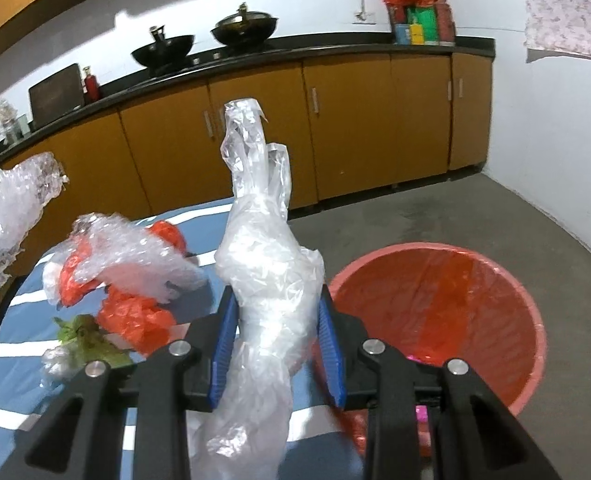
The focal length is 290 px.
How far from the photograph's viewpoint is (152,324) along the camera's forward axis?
0.260 metres

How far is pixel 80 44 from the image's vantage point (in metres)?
0.981

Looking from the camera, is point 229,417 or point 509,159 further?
point 509,159

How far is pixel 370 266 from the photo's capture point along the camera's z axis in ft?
1.188

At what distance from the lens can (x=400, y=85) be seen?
1.087 metres

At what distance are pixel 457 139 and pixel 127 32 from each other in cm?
192.6

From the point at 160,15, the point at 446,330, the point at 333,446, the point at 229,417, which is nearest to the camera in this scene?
the point at 229,417

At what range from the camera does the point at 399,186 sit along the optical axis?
1472mm

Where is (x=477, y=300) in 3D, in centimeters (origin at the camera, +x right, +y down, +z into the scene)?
(25.9, 8.9, 34.0)

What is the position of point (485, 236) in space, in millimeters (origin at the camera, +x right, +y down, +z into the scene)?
(852, -4, 1072)

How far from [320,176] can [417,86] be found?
648 mm

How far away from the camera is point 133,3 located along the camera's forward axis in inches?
37.72

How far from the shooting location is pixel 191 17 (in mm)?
1118

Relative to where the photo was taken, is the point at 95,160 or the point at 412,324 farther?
the point at 95,160

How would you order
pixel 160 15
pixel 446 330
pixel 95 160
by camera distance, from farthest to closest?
pixel 160 15, pixel 95 160, pixel 446 330

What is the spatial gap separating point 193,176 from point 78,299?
0.850 metres

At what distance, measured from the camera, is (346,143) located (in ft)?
3.925

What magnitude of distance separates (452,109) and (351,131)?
0.608m

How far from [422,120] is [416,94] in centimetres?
13.3

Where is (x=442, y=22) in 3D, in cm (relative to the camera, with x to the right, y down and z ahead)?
(92.2, -128.4, 117.2)

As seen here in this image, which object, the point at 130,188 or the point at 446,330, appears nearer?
the point at 446,330

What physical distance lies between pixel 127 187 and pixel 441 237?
1366 millimetres

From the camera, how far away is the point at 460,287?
359mm
